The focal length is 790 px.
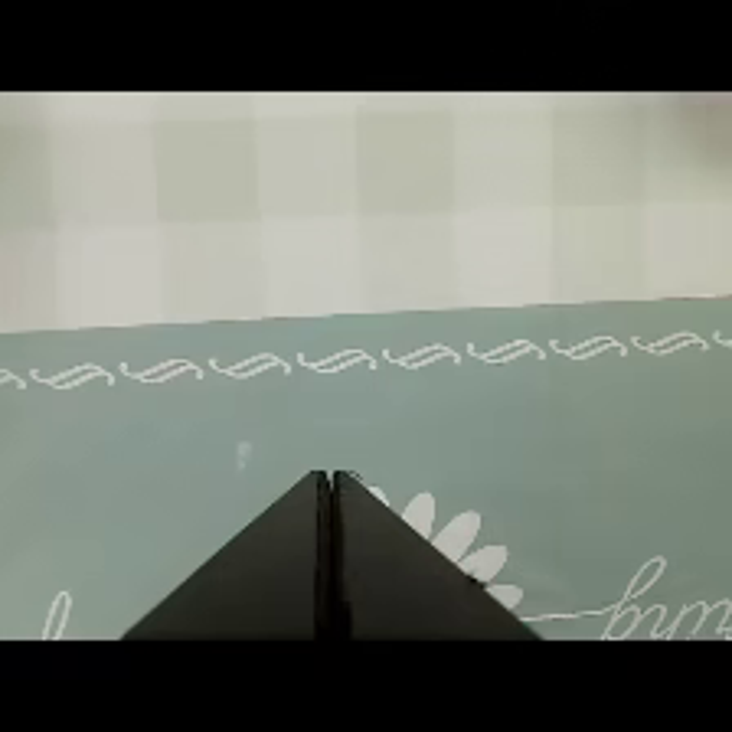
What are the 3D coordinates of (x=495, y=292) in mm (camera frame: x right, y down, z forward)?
(63, -35, 319)

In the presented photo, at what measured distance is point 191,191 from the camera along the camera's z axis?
30.5 cm

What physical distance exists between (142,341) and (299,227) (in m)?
0.077

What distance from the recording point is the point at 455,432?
12.74 inches

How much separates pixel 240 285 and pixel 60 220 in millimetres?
73

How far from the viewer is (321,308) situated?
0.314m

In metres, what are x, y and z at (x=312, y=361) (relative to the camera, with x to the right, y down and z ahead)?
(-0.012, -0.007, 0.316)

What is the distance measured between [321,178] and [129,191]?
7.5 centimetres

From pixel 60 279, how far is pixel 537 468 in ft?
0.679

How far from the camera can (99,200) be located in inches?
11.93

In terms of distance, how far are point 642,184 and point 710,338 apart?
0.070 meters

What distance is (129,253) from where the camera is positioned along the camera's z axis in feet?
1.004

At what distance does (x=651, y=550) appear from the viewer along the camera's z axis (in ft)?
1.100

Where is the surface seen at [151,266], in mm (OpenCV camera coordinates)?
(-74, -44, 307)

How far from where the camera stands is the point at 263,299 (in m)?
0.312

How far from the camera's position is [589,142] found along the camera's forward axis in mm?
316

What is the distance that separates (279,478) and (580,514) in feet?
0.418

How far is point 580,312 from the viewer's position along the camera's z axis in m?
0.322
